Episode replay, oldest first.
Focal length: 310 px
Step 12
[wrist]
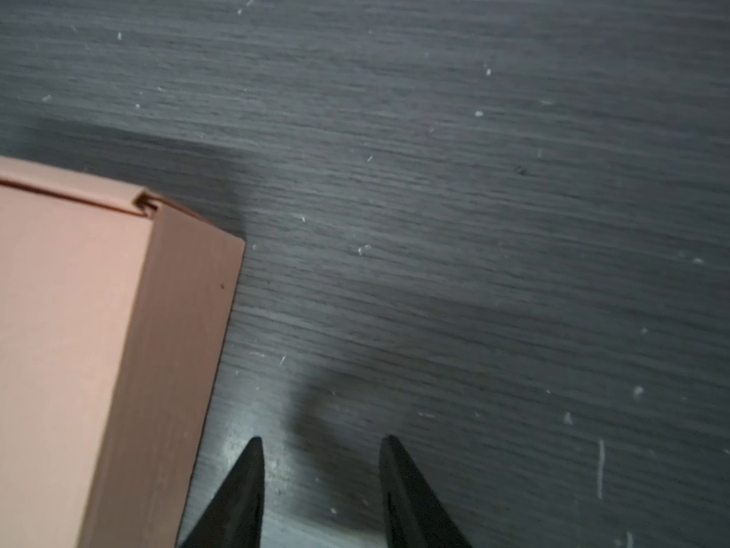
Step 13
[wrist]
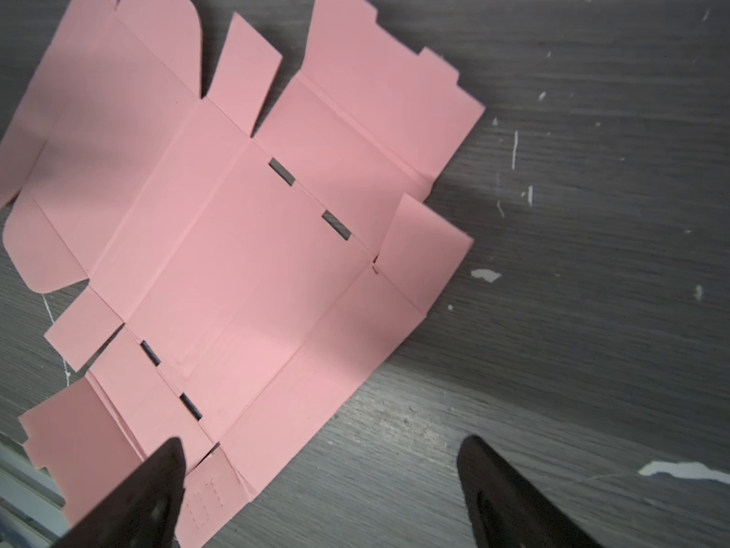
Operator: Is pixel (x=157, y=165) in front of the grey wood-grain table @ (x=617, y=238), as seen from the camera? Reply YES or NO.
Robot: NO
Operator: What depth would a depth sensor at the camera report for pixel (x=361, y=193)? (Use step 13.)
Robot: 0.168 meters, roughly.
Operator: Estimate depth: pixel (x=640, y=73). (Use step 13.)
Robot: Close to 0.150 meters.
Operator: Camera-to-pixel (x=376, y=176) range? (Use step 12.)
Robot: 0.113 meters or so.
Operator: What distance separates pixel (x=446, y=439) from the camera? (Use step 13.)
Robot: About 0.164 meters.
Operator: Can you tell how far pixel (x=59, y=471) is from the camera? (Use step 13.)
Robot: About 0.156 meters from the camera.
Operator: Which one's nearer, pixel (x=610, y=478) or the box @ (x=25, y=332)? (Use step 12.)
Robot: Going with the box @ (x=25, y=332).
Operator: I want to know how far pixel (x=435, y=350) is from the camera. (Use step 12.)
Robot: 0.108 meters from the camera.
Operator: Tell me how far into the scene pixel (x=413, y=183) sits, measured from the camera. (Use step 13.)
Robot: The depth is 0.164 meters.
